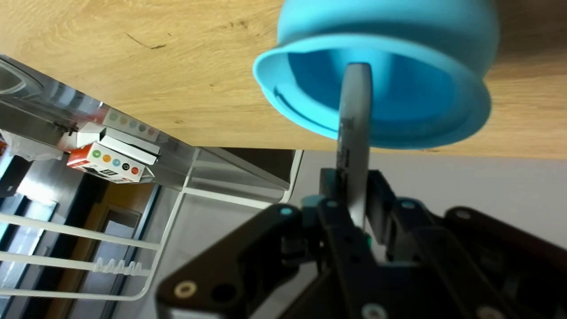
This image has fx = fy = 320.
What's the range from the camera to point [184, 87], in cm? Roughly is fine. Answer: 38 cm.
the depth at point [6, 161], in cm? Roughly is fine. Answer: 215 cm.
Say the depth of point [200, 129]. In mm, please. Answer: 530 mm.
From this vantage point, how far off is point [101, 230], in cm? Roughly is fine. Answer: 189 cm.
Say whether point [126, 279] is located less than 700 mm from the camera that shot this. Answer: No.
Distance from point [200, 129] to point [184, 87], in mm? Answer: 152 mm.
